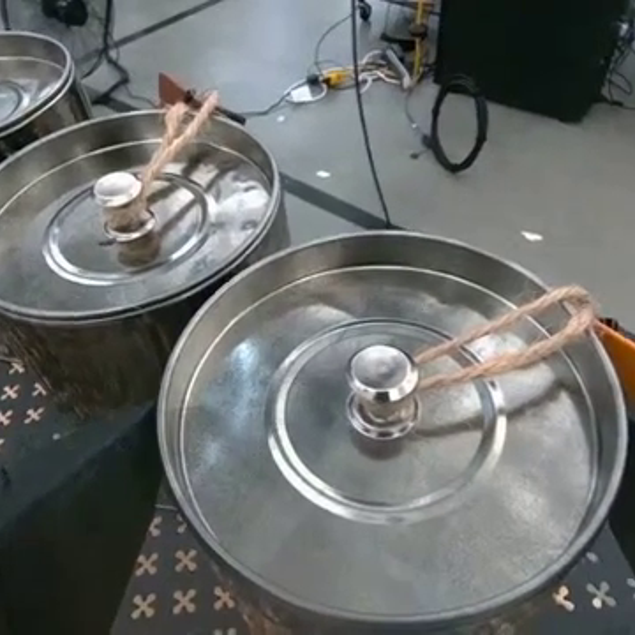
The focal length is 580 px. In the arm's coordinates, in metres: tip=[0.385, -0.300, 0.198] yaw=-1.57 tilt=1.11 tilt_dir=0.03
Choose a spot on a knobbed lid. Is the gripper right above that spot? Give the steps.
Knobbed lid: pixel (4, 71)
Going straight down, the gripper lands at: (378, 419)
Offset right in the image ≈ -0.113 m
Offset up in the image ≈ 0.123 m
Image right, in the arm's axes = (cos(yaw), sin(yaw)) = (cos(-1.57), sin(-1.57)) = (0.001, -1.000)
Image up, in the arm's axes = (-sin(yaw), cos(yaw)) = (1.000, 0.001)
Move = offset right × image right + offset up × image up = -0.113 × (0.001, -1.000) + 0.123 × (1.000, 0.001) = (0.123, 0.113) m
New position = tip + move = (0.385, -0.300) + (0.123, 0.113) = (0.508, -0.187) m
Distance to move = √(0.123² + 0.113²) = 0.167 m
Lined up (within 0.02 m)? 0.167 ≥ 0.02, so no
